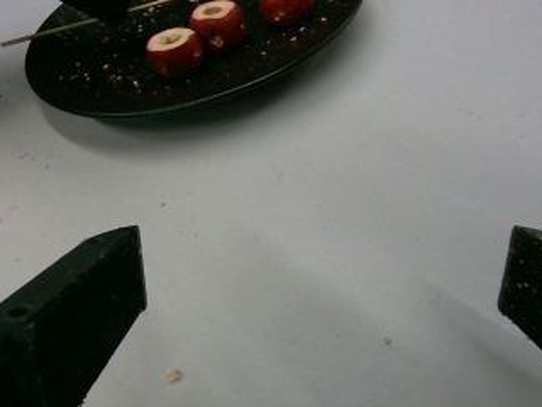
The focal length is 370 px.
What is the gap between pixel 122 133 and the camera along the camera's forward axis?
0.658ft

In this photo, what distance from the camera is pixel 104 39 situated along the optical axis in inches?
9.50

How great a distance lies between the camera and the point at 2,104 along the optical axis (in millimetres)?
243

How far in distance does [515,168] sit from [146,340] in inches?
5.96

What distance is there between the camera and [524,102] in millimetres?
158

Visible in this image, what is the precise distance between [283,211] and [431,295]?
0.206ft

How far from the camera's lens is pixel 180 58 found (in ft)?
0.625

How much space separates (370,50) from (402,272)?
13.5 cm

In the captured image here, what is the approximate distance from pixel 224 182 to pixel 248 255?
40mm

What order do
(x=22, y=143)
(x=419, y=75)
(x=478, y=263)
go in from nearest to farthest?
1. (x=478, y=263)
2. (x=419, y=75)
3. (x=22, y=143)

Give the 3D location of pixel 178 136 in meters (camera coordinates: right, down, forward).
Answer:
(-0.047, -0.034, 0.190)

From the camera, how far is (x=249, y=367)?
116mm

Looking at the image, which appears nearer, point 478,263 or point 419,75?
point 478,263

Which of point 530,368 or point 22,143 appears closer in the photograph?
point 530,368

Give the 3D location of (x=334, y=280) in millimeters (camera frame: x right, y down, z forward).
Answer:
(22, 27, 127)

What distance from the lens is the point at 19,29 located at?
0.997 ft

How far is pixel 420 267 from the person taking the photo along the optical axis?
124 millimetres

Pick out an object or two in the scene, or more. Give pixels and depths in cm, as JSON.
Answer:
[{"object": "skewer", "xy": [56, 31], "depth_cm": 24.3}, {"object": "plate", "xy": [99, 90], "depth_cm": 19.9}]
